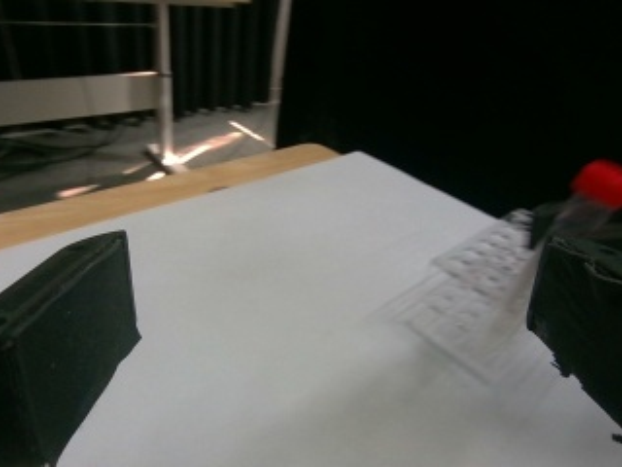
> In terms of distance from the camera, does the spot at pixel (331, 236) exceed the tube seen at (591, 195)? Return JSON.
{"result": true}
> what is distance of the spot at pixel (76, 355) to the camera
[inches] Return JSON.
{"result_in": 2.7}
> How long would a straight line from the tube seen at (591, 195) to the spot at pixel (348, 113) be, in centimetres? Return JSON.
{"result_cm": 137.4}
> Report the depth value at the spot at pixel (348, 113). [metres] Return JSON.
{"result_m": 1.499}
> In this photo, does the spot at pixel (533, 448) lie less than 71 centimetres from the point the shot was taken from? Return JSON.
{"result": true}
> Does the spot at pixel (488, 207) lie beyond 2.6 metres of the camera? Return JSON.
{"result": false}
